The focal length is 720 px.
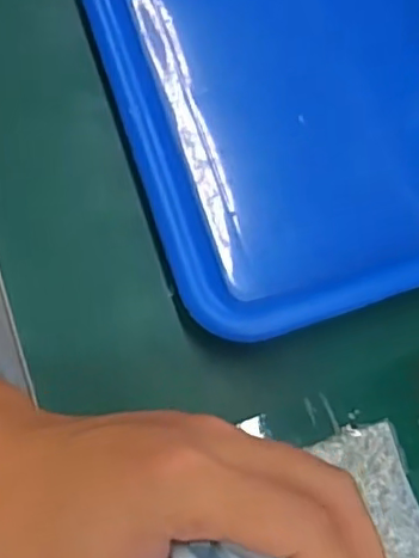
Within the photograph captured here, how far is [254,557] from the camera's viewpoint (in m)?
0.227

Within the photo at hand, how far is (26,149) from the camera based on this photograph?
0.355 metres

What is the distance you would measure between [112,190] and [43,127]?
0.168ft

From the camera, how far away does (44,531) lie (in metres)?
0.235

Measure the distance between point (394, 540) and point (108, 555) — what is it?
0.127m

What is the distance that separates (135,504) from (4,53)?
0.247m

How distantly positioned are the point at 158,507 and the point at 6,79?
23.9 centimetres

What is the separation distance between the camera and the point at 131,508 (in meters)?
0.219

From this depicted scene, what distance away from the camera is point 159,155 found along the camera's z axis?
12.86 inches

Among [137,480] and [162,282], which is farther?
[162,282]

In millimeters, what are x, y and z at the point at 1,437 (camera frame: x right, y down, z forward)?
(-71, 54, 254)

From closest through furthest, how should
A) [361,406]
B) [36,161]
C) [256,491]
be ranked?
[256,491] < [361,406] < [36,161]

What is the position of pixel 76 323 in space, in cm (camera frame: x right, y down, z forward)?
(-5.9, 1.9, 32.7)

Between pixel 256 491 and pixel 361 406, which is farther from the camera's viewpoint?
pixel 361 406

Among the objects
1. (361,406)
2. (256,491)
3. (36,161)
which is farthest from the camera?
(36,161)

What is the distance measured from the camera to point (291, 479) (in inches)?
8.87

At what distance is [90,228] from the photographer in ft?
1.120

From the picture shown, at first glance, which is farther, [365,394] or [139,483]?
[365,394]

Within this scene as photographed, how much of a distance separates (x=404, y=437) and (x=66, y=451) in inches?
5.79

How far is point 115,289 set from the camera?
33.0 centimetres

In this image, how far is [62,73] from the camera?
1.192 ft

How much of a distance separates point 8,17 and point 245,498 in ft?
0.907

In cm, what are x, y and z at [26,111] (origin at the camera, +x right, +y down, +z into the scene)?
(-9.1, -8.4, 35.9)
